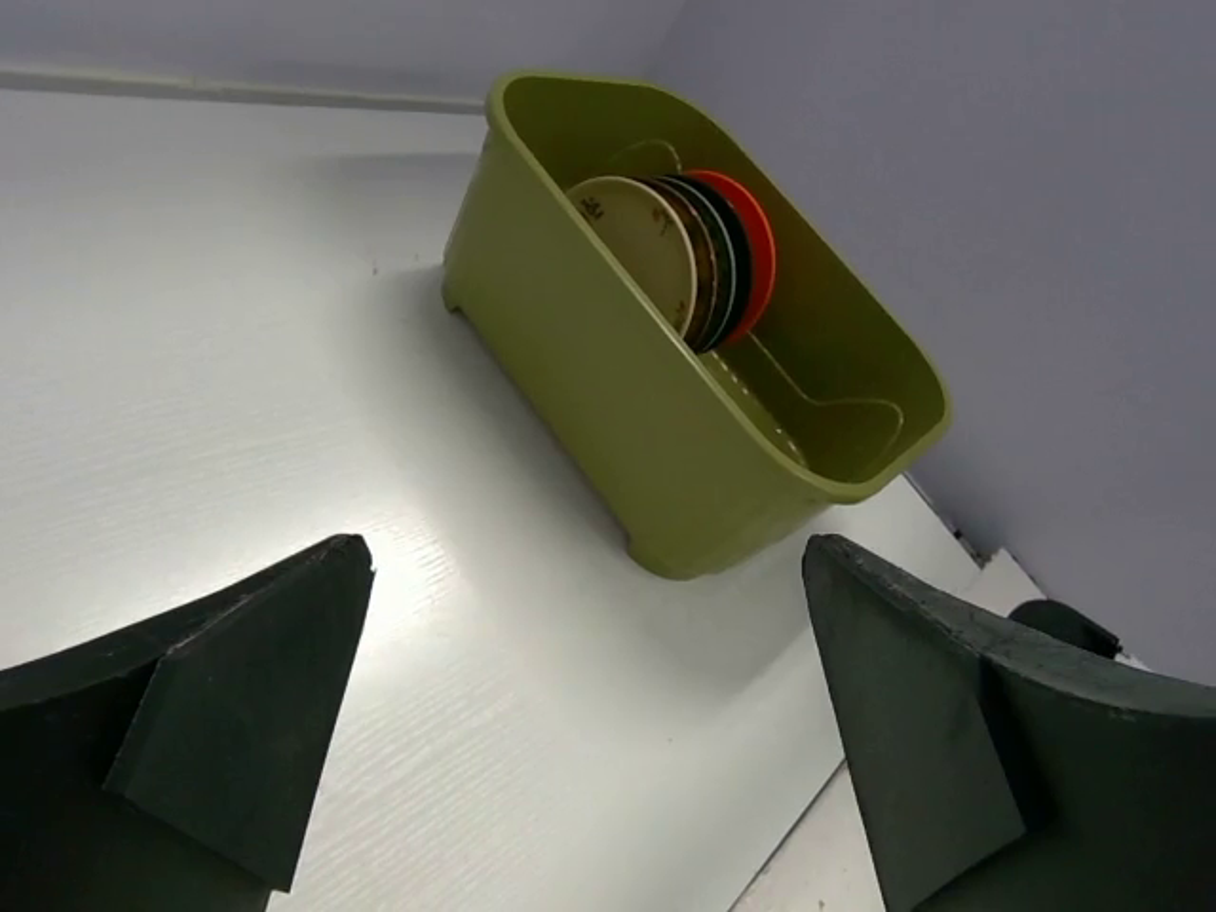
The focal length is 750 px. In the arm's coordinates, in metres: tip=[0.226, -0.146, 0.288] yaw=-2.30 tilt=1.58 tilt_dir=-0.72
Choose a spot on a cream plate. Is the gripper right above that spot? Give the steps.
Cream plate: at (635, 223)
Where the gripper would land: (299, 839)
Gap right in the image ≈ 0.106 m
Gap up in the image ≈ 0.393 m
Image right, in the arm's axes = (cos(yaw), sin(yaw)) = (cos(-2.30), sin(-2.30)) = (-0.666, -0.746)
Image up, in the arm's axes = (-sin(yaw), cos(yaw)) = (0.746, -0.666)
Move = gap right * image right + gap up * image up = 0.106 * (-0.666, -0.746) + 0.393 * (0.746, -0.666) = (0.223, -0.341) m
Target = tip + move = (0.226, -0.146) + (0.223, -0.341) = (0.449, -0.487) m
Length of the move = sqrt(0.223^2 + (-0.341)^2) = 0.407 m
Lined up (within 0.02 m)? 0.407 >= 0.02, so no
